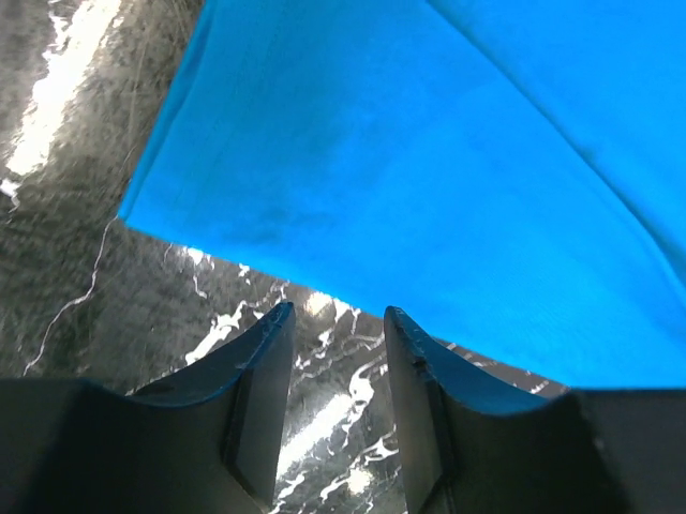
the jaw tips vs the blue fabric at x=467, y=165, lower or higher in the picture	lower
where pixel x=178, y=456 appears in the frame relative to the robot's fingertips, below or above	below
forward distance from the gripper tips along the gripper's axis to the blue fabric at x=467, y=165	69mm
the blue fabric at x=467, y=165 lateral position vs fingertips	56mm to the right
